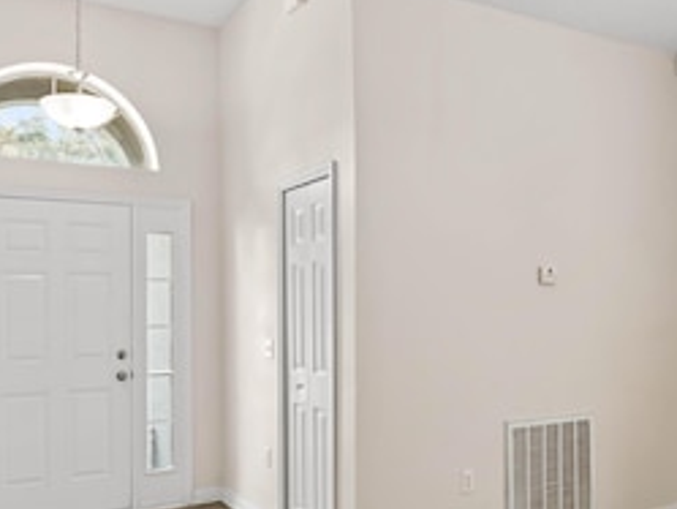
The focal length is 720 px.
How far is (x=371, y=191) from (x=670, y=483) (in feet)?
9.52

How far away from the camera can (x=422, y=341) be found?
3754 millimetres

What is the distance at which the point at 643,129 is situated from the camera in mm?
4682

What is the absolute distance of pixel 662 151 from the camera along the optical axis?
4764mm

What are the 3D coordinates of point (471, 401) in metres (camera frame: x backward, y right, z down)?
(-3.88, 0.74, 0.82)

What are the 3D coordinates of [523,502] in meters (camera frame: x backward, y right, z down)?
(-4.00, 1.07, 1.44)

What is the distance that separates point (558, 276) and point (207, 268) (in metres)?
2.48

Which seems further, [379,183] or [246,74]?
[246,74]

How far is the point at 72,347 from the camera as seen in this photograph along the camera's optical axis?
475 cm

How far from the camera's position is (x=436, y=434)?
12.3 ft

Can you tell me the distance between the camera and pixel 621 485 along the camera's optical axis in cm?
439

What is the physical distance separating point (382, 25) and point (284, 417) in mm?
2257

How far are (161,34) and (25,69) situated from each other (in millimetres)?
958

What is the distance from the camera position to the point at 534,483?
13.3 ft

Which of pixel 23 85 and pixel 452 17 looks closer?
pixel 452 17

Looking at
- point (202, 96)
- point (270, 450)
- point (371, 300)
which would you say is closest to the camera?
point (371, 300)

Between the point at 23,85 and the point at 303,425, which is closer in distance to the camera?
the point at 303,425

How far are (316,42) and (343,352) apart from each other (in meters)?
1.69

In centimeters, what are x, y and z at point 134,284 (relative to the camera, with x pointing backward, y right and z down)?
(-498, -140, 23)

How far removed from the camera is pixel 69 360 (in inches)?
186

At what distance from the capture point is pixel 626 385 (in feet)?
14.7

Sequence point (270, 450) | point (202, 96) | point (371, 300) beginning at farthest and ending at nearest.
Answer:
point (202, 96) > point (270, 450) > point (371, 300)

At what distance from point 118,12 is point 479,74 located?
2.59 metres
